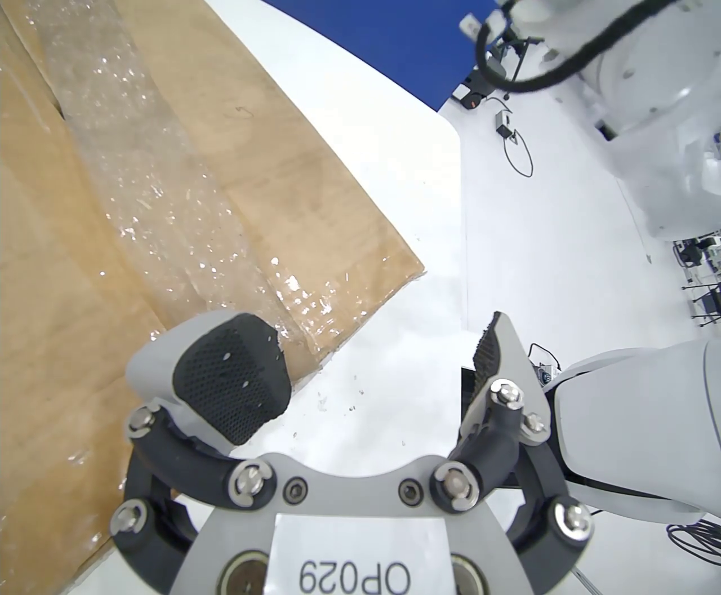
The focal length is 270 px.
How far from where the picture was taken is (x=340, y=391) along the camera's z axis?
0.965 feet

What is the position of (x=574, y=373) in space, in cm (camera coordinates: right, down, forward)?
(37.9, 11.9, 43.6)

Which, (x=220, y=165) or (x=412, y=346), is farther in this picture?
(x=412, y=346)

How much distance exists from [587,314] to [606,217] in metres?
1.590

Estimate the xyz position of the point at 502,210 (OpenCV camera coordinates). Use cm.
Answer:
(108.7, -65.2, 187.8)

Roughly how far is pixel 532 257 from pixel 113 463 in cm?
224.9

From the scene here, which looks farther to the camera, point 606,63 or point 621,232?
point 621,232

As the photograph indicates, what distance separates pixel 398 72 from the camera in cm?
77.1

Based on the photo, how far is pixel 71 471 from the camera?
17.7cm

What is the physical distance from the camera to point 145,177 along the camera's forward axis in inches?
10.20

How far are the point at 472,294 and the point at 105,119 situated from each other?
153.0 centimetres

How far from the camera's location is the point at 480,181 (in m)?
1.874

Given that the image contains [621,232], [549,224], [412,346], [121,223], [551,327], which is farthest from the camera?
[621,232]

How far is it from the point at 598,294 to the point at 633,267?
3.685 feet

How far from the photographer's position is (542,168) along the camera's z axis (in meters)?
2.412

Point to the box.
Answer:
(169, 198)

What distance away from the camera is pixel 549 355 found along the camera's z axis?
1.600m

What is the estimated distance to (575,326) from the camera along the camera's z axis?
5.962 feet
